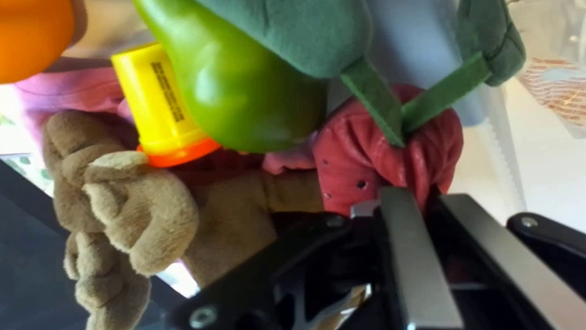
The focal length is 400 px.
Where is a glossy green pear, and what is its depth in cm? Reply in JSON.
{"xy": [213, 70], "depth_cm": 14.5}
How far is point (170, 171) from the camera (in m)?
0.201
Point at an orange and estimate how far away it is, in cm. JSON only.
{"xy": [20, 9], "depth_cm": 17.3}
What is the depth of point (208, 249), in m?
0.204
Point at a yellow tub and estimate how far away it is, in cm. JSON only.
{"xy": [153, 98], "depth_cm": 18.6}
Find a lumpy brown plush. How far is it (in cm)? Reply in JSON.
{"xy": [148, 207], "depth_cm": 18.5}
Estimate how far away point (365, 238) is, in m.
0.118
